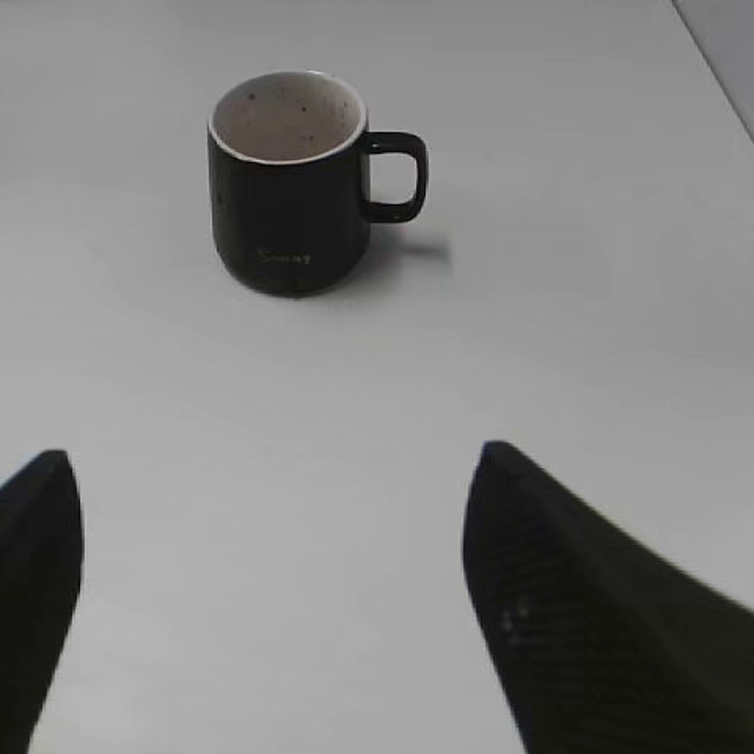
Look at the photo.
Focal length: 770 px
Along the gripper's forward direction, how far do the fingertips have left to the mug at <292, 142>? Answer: 34.4 centimetres
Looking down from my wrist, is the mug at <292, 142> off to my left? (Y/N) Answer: N
